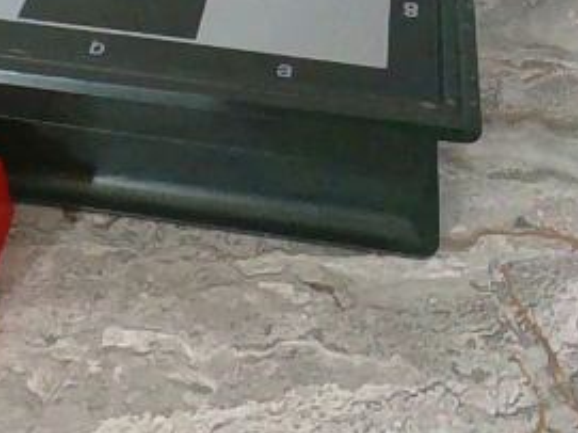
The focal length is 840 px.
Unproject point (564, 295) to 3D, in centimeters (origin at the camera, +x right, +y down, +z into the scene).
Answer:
(6.1, 1.8, 19.4)

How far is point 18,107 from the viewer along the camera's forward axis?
17.6 centimetres

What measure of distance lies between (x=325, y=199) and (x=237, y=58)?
38mm

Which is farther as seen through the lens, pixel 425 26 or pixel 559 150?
pixel 559 150

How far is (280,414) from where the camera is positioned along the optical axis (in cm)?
16.8

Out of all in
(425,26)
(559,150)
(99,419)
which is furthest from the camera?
(559,150)

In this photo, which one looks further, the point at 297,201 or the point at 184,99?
the point at 297,201

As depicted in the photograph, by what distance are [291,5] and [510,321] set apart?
85 mm

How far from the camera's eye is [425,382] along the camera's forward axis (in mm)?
176

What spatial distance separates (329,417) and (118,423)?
0.042 meters

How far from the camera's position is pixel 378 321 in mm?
184

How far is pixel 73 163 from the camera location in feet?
0.615

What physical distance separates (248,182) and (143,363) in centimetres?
4.6

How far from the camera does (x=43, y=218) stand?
0.193 meters

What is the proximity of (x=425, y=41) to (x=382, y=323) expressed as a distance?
2.42 inches

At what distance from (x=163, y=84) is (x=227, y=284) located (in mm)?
47

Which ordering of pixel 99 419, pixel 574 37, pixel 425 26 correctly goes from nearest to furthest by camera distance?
pixel 99 419 < pixel 425 26 < pixel 574 37

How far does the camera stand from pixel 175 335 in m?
0.177

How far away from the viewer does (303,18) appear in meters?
0.183

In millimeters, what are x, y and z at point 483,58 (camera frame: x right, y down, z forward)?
(55, -45, 244)

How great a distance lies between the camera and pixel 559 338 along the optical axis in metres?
0.186

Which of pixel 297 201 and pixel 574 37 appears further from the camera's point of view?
pixel 574 37

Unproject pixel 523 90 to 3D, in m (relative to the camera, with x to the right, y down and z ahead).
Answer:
(0.064, -0.035, 0.236)
